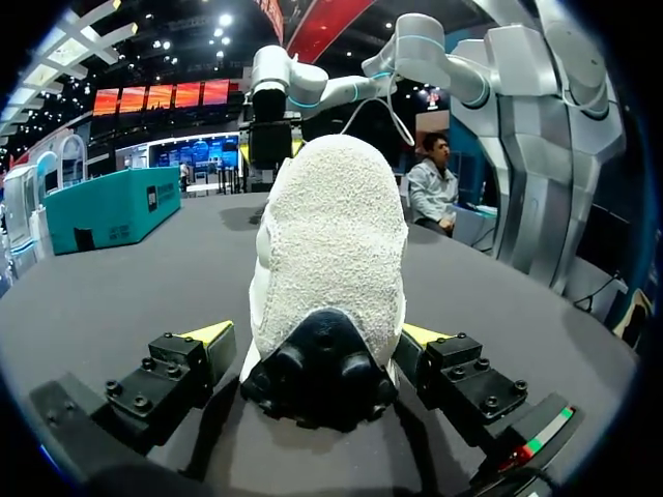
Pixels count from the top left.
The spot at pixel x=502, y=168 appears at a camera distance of 0.47 metres.
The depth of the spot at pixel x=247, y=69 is 3.85 metres.
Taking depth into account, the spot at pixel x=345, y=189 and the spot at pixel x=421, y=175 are 1.73 metres apart.
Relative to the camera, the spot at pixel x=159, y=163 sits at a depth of 4.31 metres.
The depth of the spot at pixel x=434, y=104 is 3.19 metres.
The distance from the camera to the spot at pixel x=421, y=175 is 1.52 metres.
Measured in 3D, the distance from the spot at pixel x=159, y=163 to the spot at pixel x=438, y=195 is 6.22 metres.
